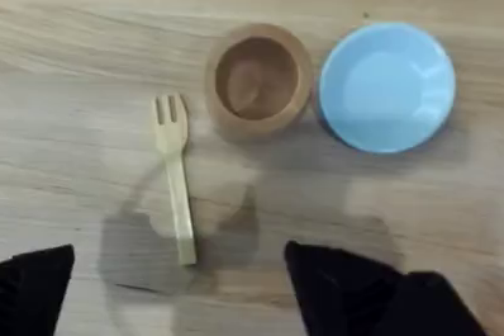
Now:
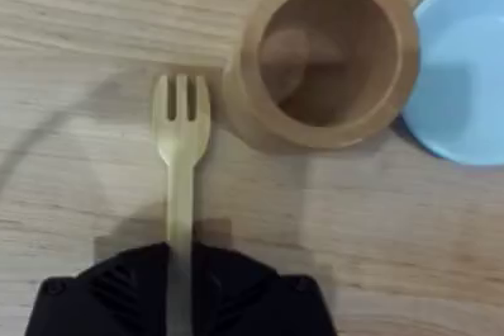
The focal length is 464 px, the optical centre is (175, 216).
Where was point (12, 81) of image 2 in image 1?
[71, 97]
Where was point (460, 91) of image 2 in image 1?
[368, 103]
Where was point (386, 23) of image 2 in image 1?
[292, 58]
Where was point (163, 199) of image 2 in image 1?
[164, 175]
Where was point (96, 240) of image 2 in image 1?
[122, 202]
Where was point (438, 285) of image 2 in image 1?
[358, 239]
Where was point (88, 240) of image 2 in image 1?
[116, 202]
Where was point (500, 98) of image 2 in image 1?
[397, 108]
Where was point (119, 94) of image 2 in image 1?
[139, 105]
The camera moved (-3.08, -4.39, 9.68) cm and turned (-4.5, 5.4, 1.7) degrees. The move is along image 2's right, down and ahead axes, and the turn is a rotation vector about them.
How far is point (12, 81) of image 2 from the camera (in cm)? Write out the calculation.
In image 1: (71, 97)
Lens distortion: small
Corrected for the turn = (71, 97) rotated by (4.5, -5.4, -1.7) degrees = (17, 57)
Disparity in y = 57 - 81 = -24 px
Pixels from centre = 57 - 216 = -159 px
Depth = (focal length * move down - pixels from centre * move ahead) / disparity = (464 * (-4.39) - (-159) * 9.68) / (-24) = (-2036.96 - (-1539.12)) / (-24) = -497.84 / (-24) = 20.7 cm
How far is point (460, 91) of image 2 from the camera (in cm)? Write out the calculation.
In image 1: (368, 103)
Lens distortion: small
Corrected for the turn = (368, 103) rotated by (4.5, -5.4, -1.7) degrees = (318, 63)
Disparity in x = 318 - 460 = -142 px
Pixels from centre = 318 - 175 = 143 px
Depth = (focal length * move right - pixels from centre * move ahead) / disparity = (464 * (-3.08) - 143 * 9.68) / (-142) = (-1429.12 - 1384.24) / (-142) = -2813.36 / (-142) = 19.8 cm
